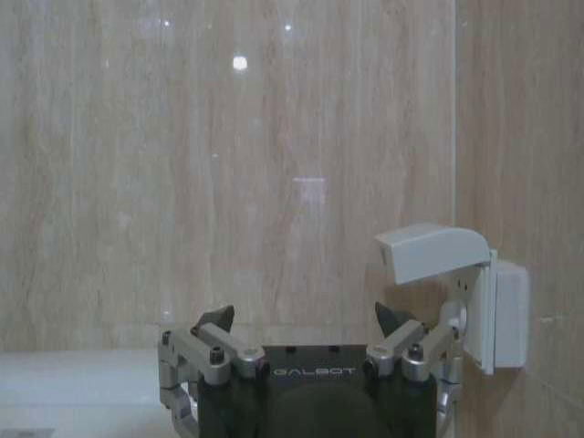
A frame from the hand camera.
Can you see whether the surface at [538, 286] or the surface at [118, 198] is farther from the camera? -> the surface at [118, 198]
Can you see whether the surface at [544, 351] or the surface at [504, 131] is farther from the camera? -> the surface at [504, 131]
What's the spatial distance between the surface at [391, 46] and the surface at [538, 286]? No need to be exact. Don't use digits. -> thirty-five centimetres
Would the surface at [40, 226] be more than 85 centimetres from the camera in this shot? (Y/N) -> N
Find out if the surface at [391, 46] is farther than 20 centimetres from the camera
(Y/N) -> Y
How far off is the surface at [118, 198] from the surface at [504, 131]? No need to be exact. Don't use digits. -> fifty-three centimetres
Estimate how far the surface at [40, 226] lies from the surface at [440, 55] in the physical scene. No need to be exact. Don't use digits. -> sixty-six centimetres
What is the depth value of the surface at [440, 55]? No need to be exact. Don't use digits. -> forty-six centimetres
